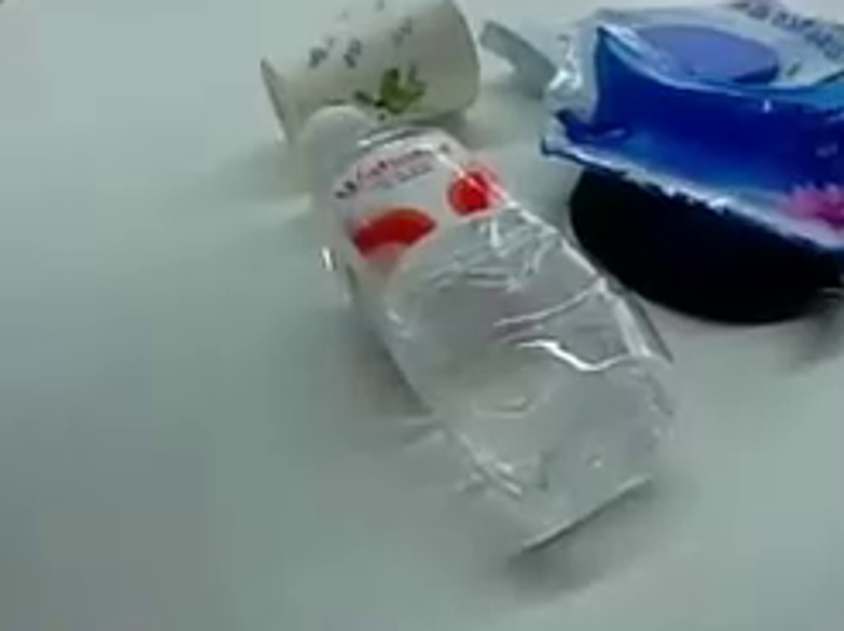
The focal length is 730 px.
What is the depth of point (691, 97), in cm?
26.3
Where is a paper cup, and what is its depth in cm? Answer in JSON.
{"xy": [399, 60], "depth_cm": 28.4}
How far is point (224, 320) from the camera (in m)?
0.244
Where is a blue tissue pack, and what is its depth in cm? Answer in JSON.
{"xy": [735, 111], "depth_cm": 25.6}
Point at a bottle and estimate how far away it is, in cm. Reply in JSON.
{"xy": [530, 358], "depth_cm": 17.8}
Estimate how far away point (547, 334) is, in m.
0.179
